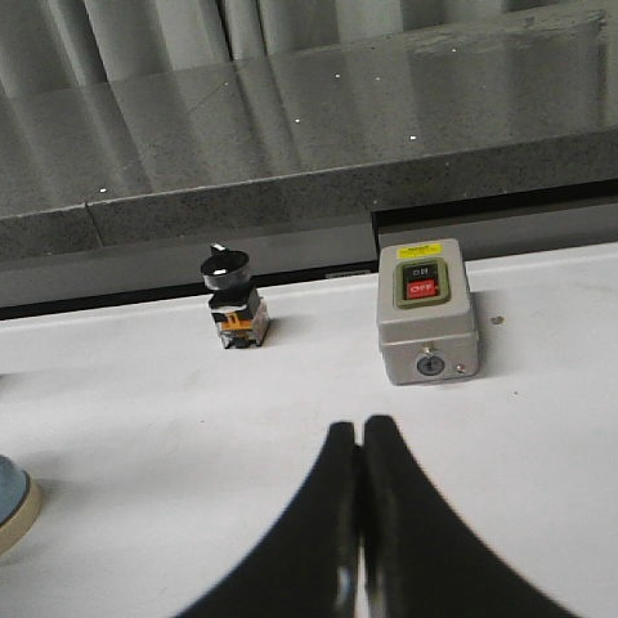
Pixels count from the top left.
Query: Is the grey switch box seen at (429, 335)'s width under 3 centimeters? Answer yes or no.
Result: No.
